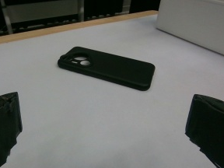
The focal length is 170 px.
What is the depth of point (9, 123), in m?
0.079
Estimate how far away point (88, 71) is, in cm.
28.3
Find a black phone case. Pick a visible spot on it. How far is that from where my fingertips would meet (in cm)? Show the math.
Where the fingertips would meet: pixel (102, 104), depth: about 11.4 cm
Black phone case: pixel (110, 68), depth: about 29.0 cm
Ahead = object depth - fingertip depth = 29.0 - 11.4 = 17.6 cm
Right of the fingertips: about 2.8 cm
Down from the fingertips: about -5.1 cm
Straight-line distance = sqrt(ahead^2 + right^2 + down^2) = sqrt(17.6^2 + 2.8^2 + (-5.1)^2) = 18.5 cm
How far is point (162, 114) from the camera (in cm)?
22.6
